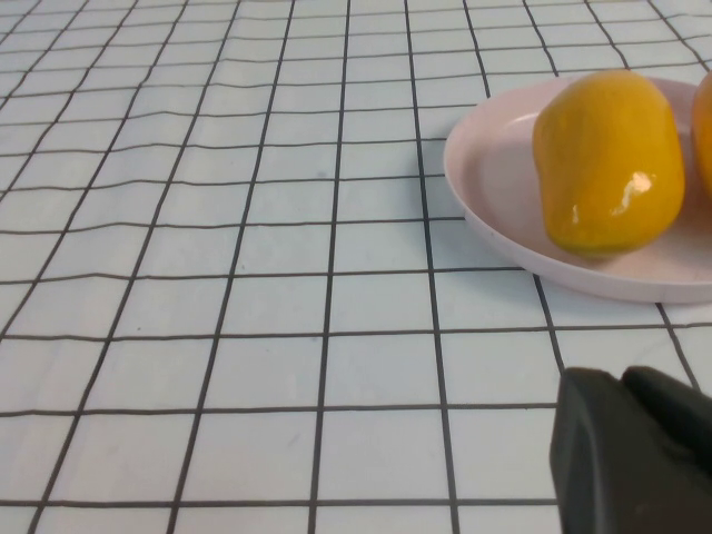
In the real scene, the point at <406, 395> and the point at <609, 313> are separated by 3.9 inches, point to point.
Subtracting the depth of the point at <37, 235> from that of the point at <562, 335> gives -3.0 inches.
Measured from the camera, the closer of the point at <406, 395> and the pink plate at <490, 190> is the point at <406, 395>.
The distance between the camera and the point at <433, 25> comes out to 21.5 inches.
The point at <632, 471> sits 3.1 inches from the camera.
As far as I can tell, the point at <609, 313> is 11.7 inches from the camera.
